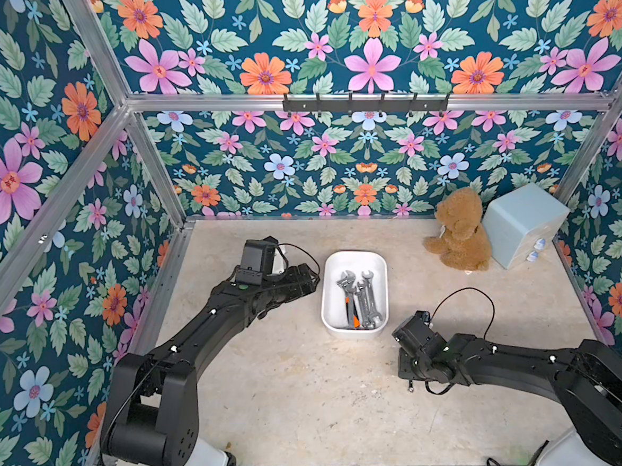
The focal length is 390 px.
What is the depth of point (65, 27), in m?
0.780
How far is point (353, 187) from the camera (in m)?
1.182
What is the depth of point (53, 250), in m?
0.758
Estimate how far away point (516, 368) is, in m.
0.547
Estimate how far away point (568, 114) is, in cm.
99.9
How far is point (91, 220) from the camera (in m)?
0.871
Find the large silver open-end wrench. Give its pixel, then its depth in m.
(373, 317), 0.986 m
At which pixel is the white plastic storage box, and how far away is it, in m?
(333, 296), 1.043 m
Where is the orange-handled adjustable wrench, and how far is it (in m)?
(346, 280), 1.061 m
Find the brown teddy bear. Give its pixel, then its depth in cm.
(462, 243), 103.7 cm
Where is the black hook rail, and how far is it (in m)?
(348, 105), 0.940 m
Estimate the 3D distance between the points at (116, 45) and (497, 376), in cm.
101.6
